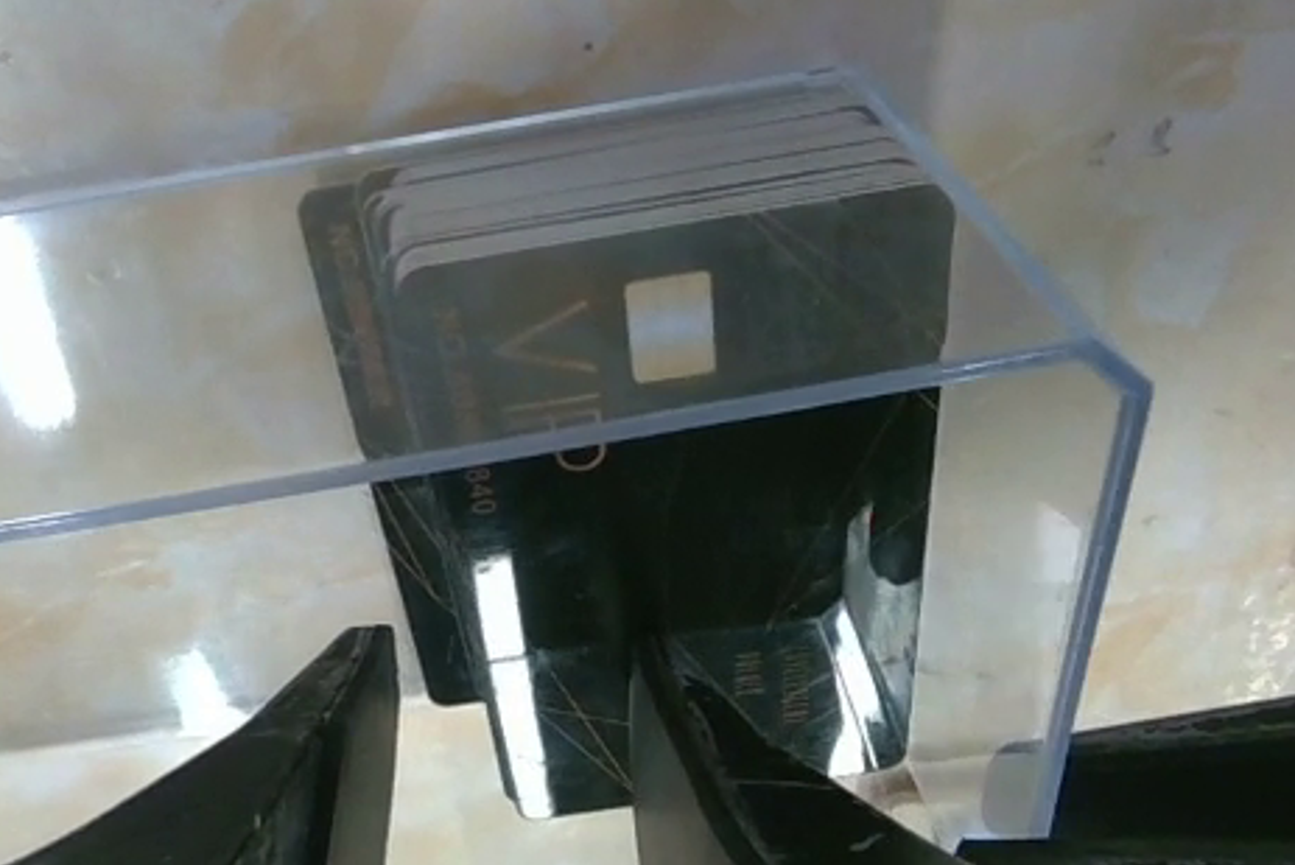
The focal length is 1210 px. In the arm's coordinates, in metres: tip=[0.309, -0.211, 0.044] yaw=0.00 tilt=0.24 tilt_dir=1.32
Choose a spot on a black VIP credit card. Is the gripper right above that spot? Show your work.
Black VIP credit card: pixel (594, 547)
Where the gripper would land: (503, 669)
Error right in the image ≈ 0.010 m
Error up in the image ≈ 0.022 m
Image right, in the arm's axes = (cos(yaw), sin(yaw)) = (cos(0.00), sin(0.00)) = (1.000, 0.000)
Image up, in the arm's axes = (-sin(yaw), cos(yaw)) = (0.000, 1.000)
Move = error right · image right + error up · image up = 0.010 · (1.000, 0.000) + 0.022 · (0.000, 1.000) = (0.010, 0.022) m
New position = tip + move = (0.309, -0.211) + (0.010, 0.022) = (0.319, -0.189) m
Distance to move = √(0.010² + 0.022²) = 0.024 m
Lined up (within 0.02 m)? 0.024 ≥ 0.02, so no
